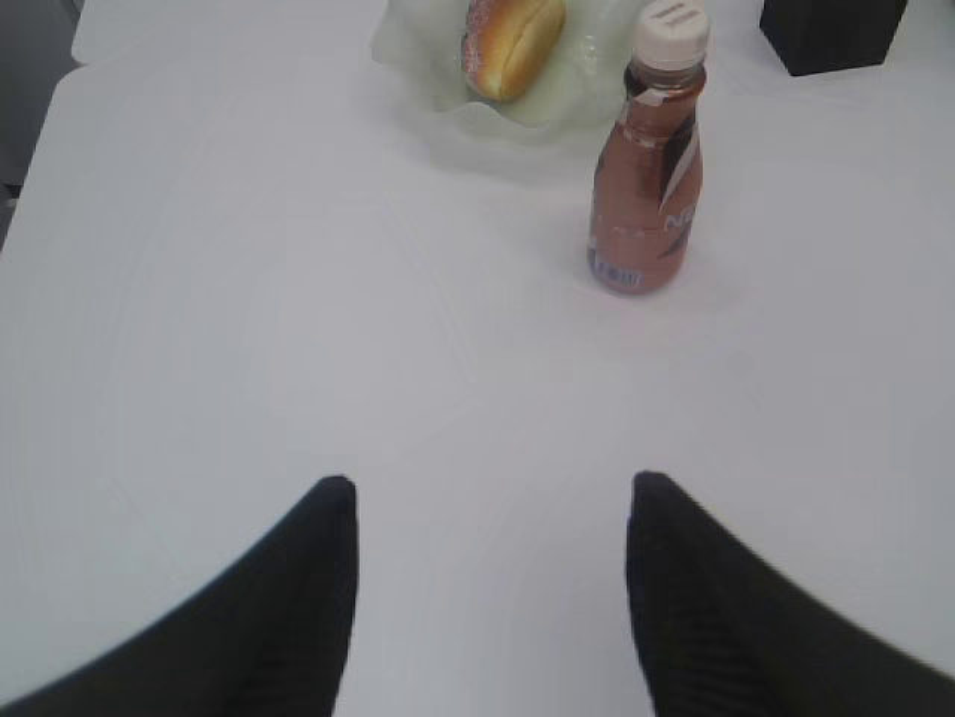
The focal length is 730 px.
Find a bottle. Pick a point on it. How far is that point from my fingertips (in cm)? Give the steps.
Where the fingertips would meet: at (491, 528), depth ~ 12.0 cm
Bottle: at (648, 178), depth ~ 36.0 cm
Forward = object depth - fingertip depth = 36.0 - 12.0 = 24.0 cm
Right of the fingertips ~ 8.1 cm
Down from the fingertips ~ -10.8 cm
Distance = sqrt(forward**2 + right**2 + down**2) = sqrt(24.0**2 + 8.1**2 + (-10.8)**2) = 27.5 cm
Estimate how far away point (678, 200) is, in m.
0.37
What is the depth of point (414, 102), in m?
0.51
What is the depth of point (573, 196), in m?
0.48
